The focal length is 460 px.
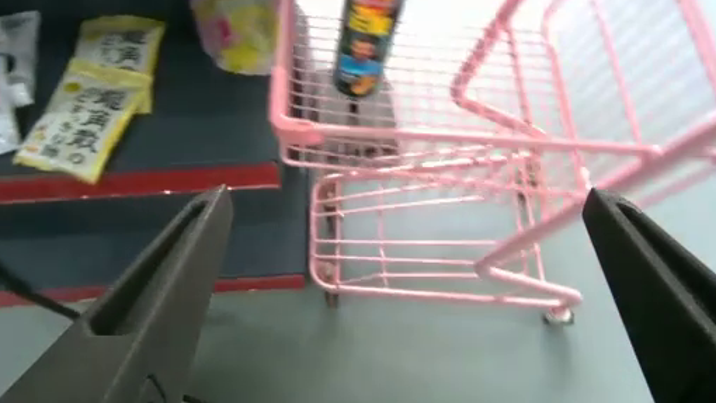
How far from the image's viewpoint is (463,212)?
1247 millimetres

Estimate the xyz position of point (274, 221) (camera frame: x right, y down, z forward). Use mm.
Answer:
(-194, 48, 1070)

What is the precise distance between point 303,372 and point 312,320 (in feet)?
0.394

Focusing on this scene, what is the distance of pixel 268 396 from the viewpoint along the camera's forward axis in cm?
103.8

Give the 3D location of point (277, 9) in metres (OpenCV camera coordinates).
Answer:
(-0.118, -0.279, 0.681)

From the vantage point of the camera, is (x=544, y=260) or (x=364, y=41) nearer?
(x=364, y=41)

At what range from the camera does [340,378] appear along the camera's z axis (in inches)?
41.69

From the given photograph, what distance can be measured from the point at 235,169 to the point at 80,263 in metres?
0.594

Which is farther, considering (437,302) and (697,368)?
(437,302)

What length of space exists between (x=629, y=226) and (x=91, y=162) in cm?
71.5

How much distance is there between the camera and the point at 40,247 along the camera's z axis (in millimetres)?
1052

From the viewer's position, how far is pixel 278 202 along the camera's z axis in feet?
3.561

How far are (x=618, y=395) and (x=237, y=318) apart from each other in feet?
3.072

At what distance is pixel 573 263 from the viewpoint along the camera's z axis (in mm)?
1186

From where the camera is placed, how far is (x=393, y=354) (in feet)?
3.558

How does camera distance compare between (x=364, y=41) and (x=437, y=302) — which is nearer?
(x=364, y=41)

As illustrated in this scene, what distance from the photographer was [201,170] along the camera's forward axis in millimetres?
690
